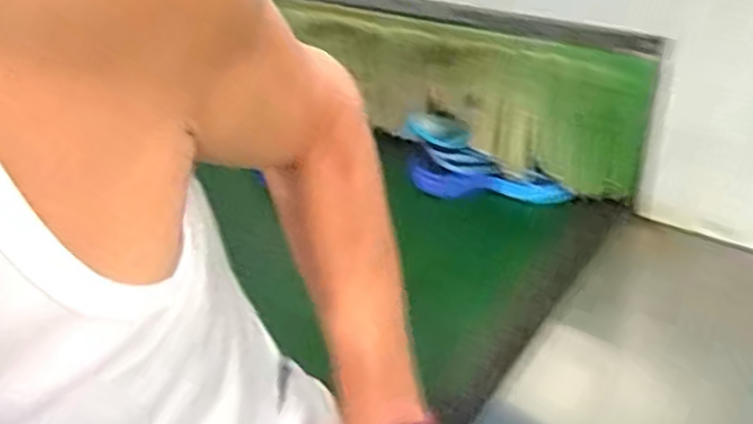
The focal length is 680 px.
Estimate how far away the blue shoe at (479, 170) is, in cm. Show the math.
Opposite edges: (412, 182), (572, 191)
Physical size across the line of sight ≈ 24.5 cm
Apparent size = √((572 - 412)² + (191 - 182)²) = 160 px
Depth = focal length × physical size / apparent size = 680 × 24.5 / 160 = 104.1 cm
